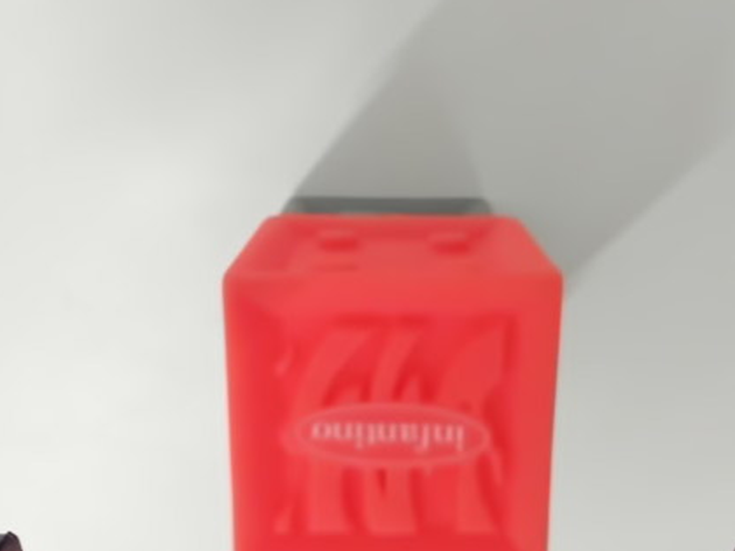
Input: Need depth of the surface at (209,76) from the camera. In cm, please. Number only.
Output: 23.5
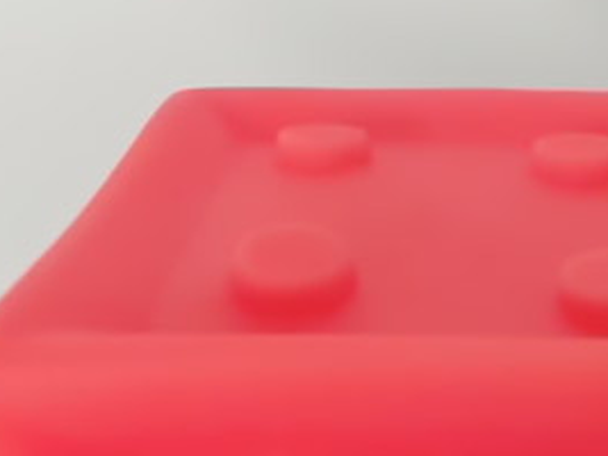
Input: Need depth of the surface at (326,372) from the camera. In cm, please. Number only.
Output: 6.8
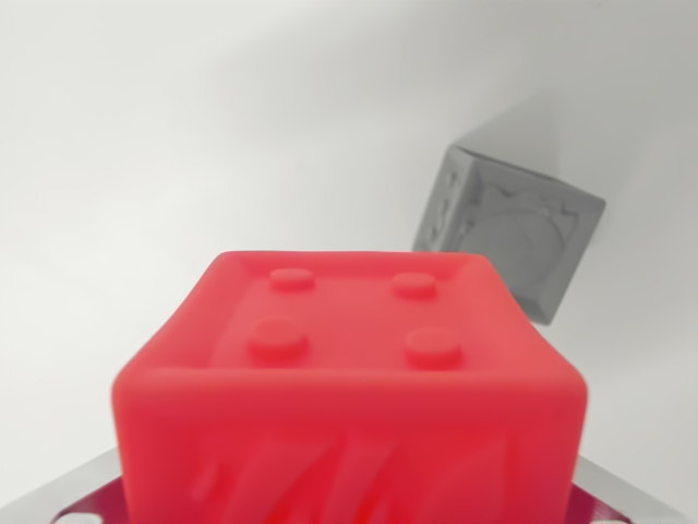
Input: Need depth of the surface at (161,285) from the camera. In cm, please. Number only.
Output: 27.3
